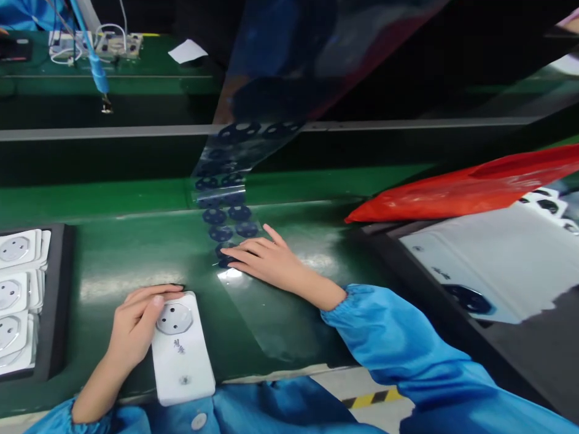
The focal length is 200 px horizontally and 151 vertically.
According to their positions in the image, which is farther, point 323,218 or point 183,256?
point 323,218

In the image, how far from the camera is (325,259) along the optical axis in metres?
0.460

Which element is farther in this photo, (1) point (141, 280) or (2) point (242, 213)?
(2) point (242, 213)

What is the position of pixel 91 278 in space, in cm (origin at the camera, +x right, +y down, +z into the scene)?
(-32.3, 14.1, 23.2)

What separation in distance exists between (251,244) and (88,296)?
1.000 feet

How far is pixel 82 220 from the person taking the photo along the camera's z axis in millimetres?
262

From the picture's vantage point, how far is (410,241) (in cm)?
45.2

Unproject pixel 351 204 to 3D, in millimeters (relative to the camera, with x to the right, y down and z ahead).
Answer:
(131, -38, 565)

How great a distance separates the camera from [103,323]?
0.223 metres

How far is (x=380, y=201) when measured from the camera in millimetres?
422

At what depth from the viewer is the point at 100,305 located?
8.89 inches

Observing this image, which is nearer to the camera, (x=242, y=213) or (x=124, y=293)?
(x=124, y=293)

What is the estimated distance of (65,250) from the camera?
215mm

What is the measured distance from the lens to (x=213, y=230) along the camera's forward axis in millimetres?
372

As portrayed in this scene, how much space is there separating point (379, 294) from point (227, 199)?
325 mm

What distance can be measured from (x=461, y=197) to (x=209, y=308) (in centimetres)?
48.3

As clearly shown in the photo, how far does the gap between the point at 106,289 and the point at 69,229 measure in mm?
160

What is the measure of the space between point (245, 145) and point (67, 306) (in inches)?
16.70

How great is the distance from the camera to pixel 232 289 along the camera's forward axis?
339 mm

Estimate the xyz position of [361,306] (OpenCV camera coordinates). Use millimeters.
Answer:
(93, 171, 344)

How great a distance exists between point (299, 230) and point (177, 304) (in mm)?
312
